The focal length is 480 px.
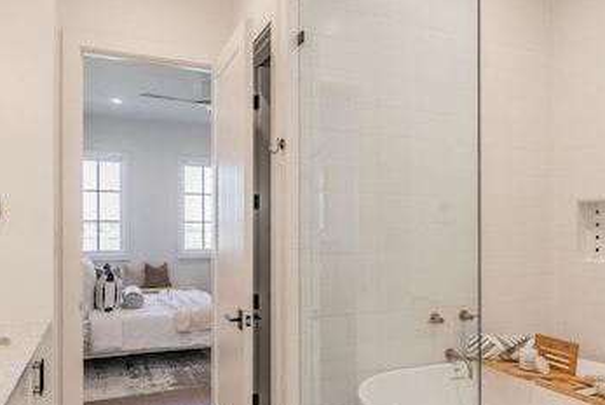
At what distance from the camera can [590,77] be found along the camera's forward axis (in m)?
2.77

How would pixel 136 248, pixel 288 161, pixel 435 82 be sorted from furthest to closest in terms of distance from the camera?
pixel 136 248 → pixel 288 161 → pixel 435 82

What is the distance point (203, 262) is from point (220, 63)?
14.6 feet

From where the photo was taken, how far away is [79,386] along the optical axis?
261cm

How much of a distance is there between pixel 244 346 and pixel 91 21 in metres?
1.95

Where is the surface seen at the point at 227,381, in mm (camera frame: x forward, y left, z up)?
(2590, 405, -976)

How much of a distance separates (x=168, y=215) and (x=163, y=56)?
4129 mm

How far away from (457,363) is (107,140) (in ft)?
19.4

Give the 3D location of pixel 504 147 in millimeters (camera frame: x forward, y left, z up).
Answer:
(2883, -1213, 322)

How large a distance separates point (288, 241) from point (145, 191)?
16.0 feet

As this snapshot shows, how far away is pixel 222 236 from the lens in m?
2.78

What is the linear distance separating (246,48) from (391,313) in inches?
55.0

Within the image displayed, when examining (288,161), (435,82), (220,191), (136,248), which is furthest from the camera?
(136,248)

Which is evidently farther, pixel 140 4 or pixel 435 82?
pixel 140 4

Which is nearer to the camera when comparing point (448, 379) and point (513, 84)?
point (448, 379)

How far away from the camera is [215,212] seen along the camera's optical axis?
2.89m

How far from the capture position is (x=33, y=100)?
2.36m

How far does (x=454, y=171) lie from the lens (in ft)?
5.05

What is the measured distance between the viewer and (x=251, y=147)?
2304mm

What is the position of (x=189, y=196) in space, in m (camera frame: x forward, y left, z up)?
(6.91, 1.59, 0.07)

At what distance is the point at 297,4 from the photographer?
2.23 m

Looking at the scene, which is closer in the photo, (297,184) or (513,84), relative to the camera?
(297,184)

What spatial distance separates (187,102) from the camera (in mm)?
5688
